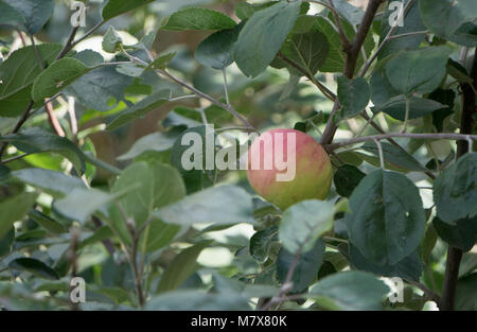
[INFO] the apple at (288, 168) grip opening: 7 cm
